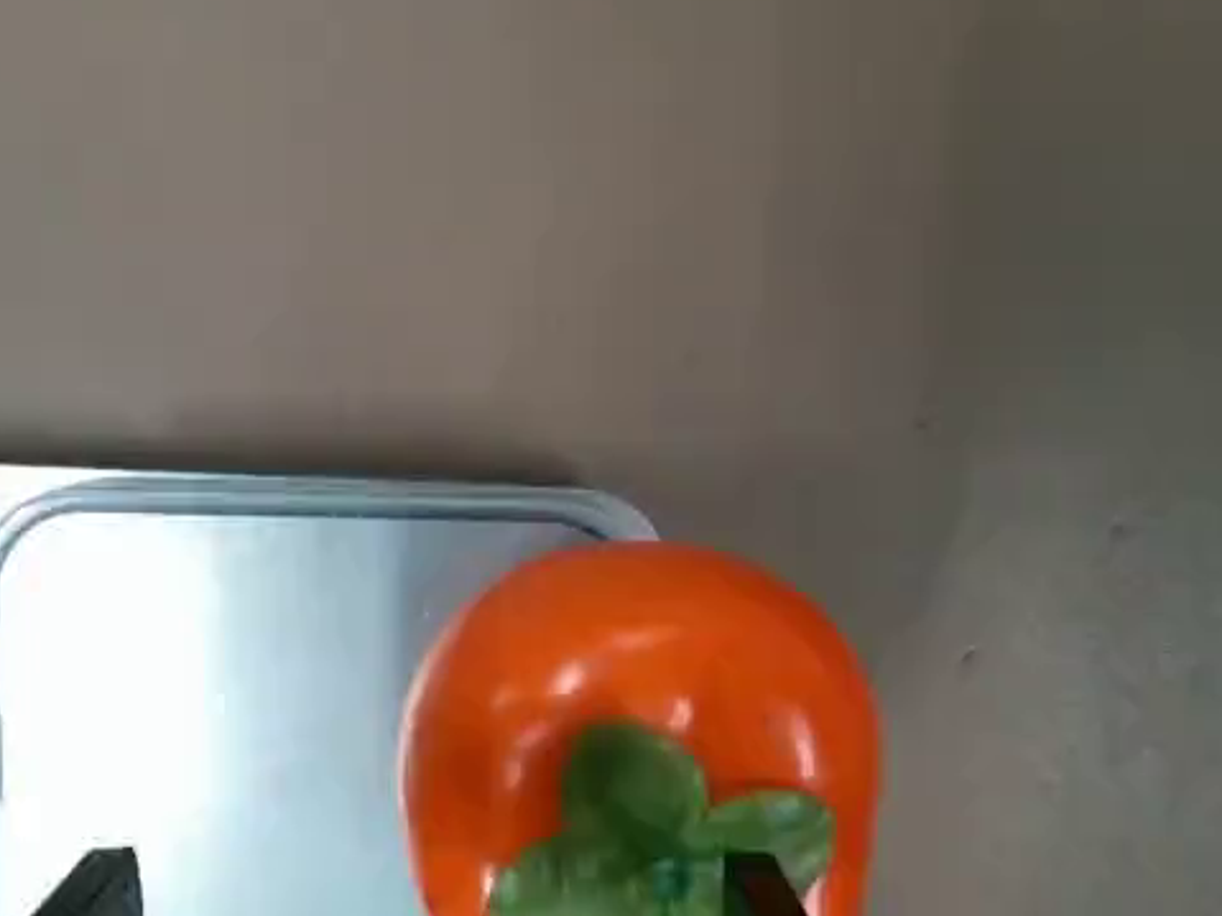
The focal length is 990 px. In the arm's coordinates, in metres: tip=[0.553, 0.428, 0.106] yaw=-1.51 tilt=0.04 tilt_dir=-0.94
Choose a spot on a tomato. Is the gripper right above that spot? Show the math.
Tomato: pixel (641, 779)
Where the gripper would land: (439, 847)
Error right in the image ≈ 0.032 m
Error up in the image ≈ 0.014 m
Image right, in the arm's axes = (cos(yaw), sin(yaw)) = (cos(-1.51), sin(-1.51)) = (0.061, -0.998)
Image up, in the arm's axes = (-sin(yaw), cos(yaw)) = (0.998, 0.061)
Move = error right * image right + error up * image up = 0.032 * (0.061, -0.998) + 0.014 * (0.998, 0.061) = (0.016, -0.031) m
New position = tip + move = (0.553, 0.428) + (0.016, -0.031) = (0.569, 0.397) m
Length of the move = sqrt(0.016^2 + (-0.031)^2) = 0.035 m
Lined up (within 0.02 m)? 0.035 >= 0.02, so no
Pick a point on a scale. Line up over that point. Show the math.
Scale: pixel (220, 779)
Where the gripper would land: (439, 847)
Error right in the image ≈ -0.051 m
Error up in the image ≈ -0.011 m, ignoring height (the point only appears above the landing spot because of the viewpoint)
Image right, in the arm's axes = (cos(yaw), sin(yaw)) = (cos(-1.51), sin(-1.51)) = (0.061, -0.998)
Image up, in the arm's axes = (-sin(yaw), cos(yaw)) = (0.998, 0.061)
Move = error right * image right + error up * image up = -0.051 * (0.061, -0.998) + (-0.011) * (0.998, 0.061) = (-0.014, 0.050) m
New position = tip + move = (0.553, 0.428) + (-0.014, 0.050) = (0.539, 0.478) m
Length of the move = sqrt((-0.014)^2 + 0.050^2) = 0.052 m
Already lined up (within 0.02 m)? 0.052 >= 0.02, so no
